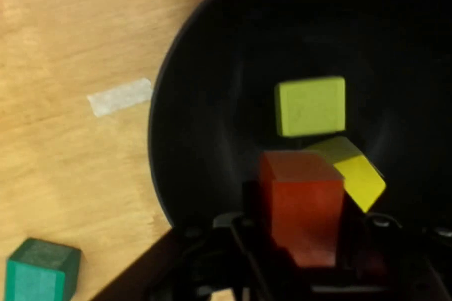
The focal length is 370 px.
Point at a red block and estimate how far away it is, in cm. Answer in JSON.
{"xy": [308, 220], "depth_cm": 13.7}
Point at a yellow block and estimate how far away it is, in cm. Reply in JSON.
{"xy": [364, 181], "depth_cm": 19.2}
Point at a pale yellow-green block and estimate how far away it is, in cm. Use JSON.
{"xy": [312, 108], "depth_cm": 18.9}
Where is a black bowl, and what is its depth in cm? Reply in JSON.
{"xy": [439, 95], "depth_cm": 19.5}
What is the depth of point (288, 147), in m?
0.229
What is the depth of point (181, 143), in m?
0.187
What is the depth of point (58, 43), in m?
0.211
